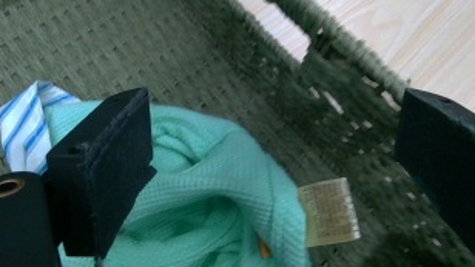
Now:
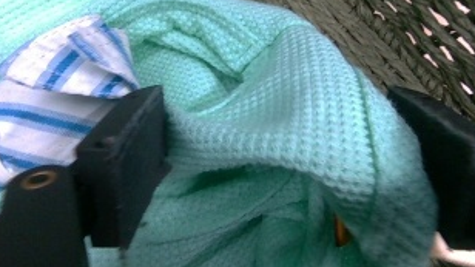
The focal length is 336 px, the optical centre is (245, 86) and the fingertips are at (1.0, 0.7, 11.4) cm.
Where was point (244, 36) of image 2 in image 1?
[206, 136]
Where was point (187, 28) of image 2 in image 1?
[172, 133]
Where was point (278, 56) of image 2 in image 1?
[224, 146]
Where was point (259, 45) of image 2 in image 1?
[214, 142]
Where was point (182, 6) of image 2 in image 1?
[170, 120]
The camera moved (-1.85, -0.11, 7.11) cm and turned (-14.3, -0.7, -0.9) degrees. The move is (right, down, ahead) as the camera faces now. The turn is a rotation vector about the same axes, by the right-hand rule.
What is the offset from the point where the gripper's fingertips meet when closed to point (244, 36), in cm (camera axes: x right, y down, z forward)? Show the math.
In image 1: (206, 136)
Lens distortion: small
With the camera's turn undone = (206, 136) rotated by (14.3, 0.7, 0.9) degrees = (210, 51)
Parallax in x = 210 - 244 = -34 px
Pixels from centre = 210 - 245 = -35 px
Depth = (focal length * move right - pixels from centre * move ahead) / parallax = (336 * (-1.85) - (-35) * 7.11) / (-34) = (-621.6 - (-248.85)) / (-34) = -372.75 / (-34) = 11.0 cm
Right of the camera = (x - centre x) * depth / focal length = (244 - 245) * 11.0 / 336 = 0.0 cm
Down from the camera = (y - centre y) * depth / focal length = (36 - 86) * 11.0 / 336 = -1.6 cm
Offset = (right, down, depth) - fingertips = (0.0, -1.6, 11.0) - (1.0, 0.7, 11.4) = (-1.0, -2.3, -0.4) cm
Would the fingertips close on that exact spot? no
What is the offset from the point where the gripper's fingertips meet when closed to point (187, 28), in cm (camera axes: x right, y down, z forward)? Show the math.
In image 1: (172, 133)
Lens distortion: small
With the camera's turn undone = (172, 133) rotated by (14.3, 0.7, 0.9) degrees = (176, 48)
Parallax in y = 48 - 28 = 20 px
Pixels from centre = 48 - 86 = -38 px
Depth = (focal length * move down - pixels from centre * move ahead) / parallax = (336 * (-0.11) - (-38) * 7.11) / 20 = (-36.96 - (-270.18)) / 20 = 233.22 / 20 = 11.7 cm
Right of the camera = (x - centre x) * depth / focal length = (187 - 245) * 11.7 / 336 = -2.0 cm
Down from the camera = (y - centre y) * depth / focal length = (28 - 86) * 11.7 / 336 = -2.0 cm
Offset = (right, down, depth) - fingertips = (-2.0, -2.0, 11.7) - (1.0, 0.7, 11.4) = (-3.0, -2.7, 0.3) cm
Would the fingertips close on that exact spot? no
